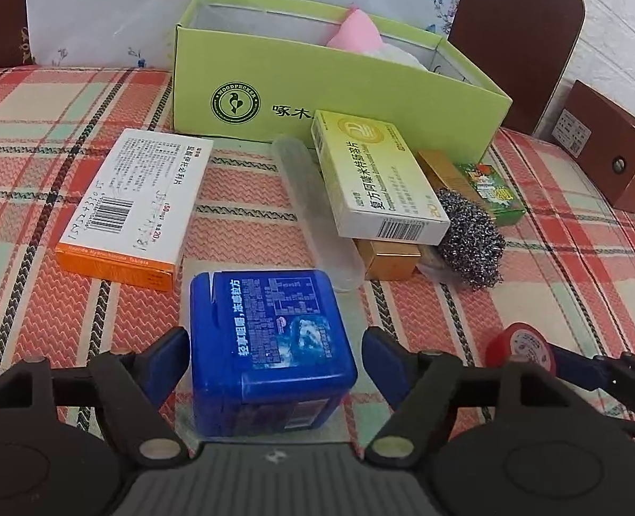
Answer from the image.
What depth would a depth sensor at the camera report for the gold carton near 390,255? around 22.6 centimetres
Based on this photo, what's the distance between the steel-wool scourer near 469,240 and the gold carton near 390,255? around 5.7 centimetres
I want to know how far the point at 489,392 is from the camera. around 9.2 centimetres
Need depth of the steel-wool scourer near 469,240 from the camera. around 23.9 centimetres
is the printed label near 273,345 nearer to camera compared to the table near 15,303 yes
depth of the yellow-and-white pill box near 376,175 around 23.9 centimetres
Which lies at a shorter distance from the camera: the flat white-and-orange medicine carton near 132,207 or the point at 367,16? the flat white-and-orange medicine carton near 132,207
